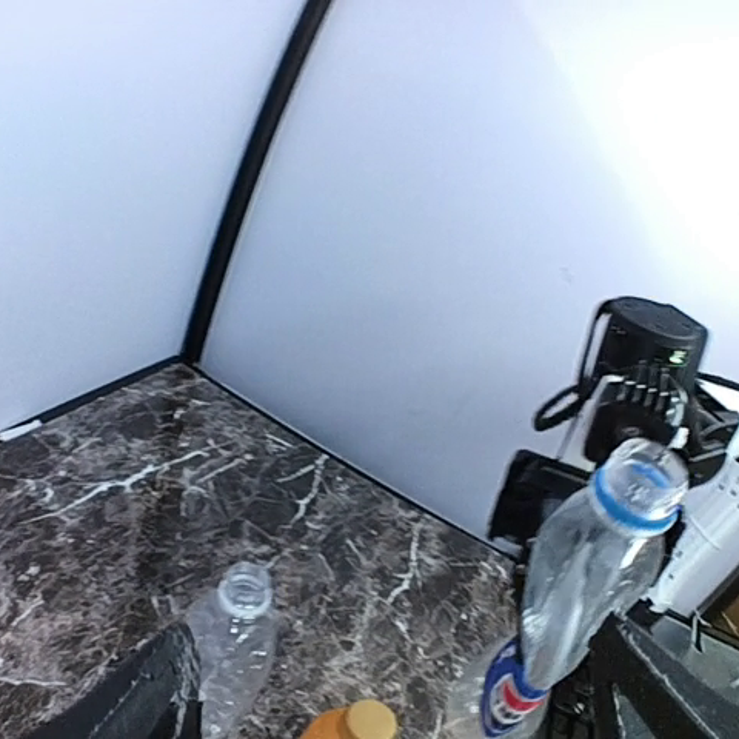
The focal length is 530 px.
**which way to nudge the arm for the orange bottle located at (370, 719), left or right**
Left.

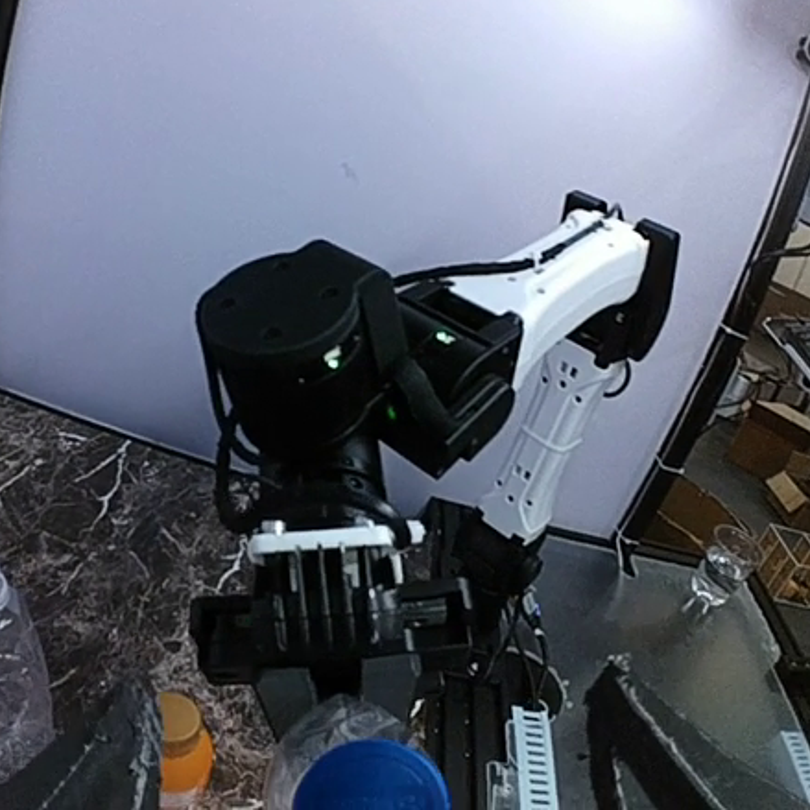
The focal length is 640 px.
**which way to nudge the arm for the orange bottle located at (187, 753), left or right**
Left.

